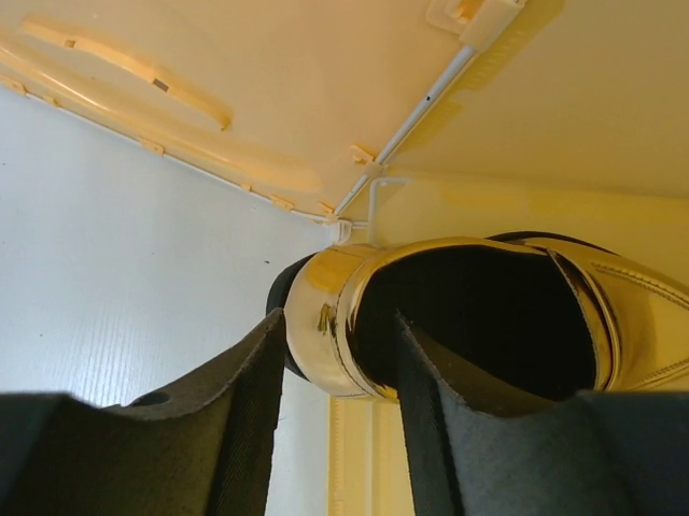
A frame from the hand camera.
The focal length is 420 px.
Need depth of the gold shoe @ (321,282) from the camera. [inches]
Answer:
approximately 6.8 in
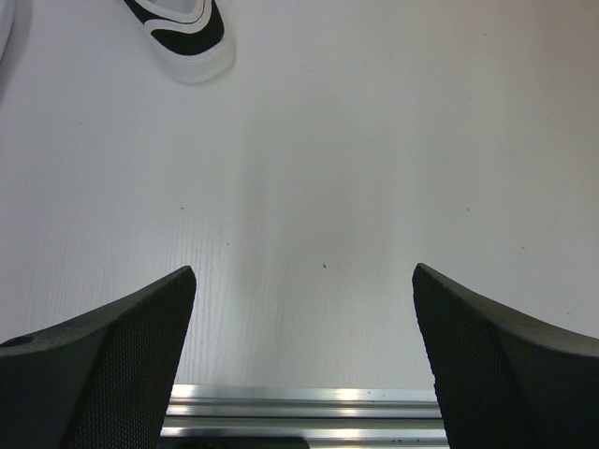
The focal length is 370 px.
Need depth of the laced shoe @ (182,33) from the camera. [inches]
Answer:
approximately 12.7 in
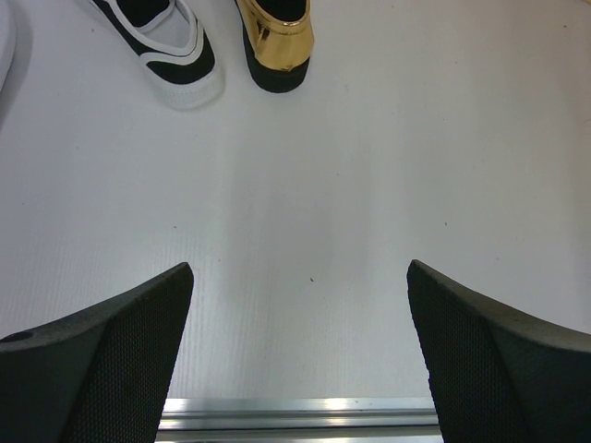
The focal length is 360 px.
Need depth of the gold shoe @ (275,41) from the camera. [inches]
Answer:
approximately 14.3 in
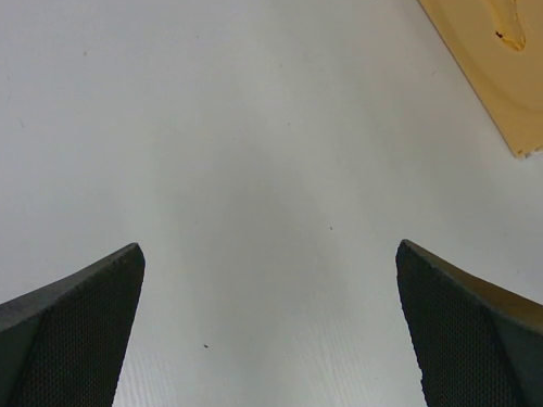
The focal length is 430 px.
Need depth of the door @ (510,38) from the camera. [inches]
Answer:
approximately 19.5 in
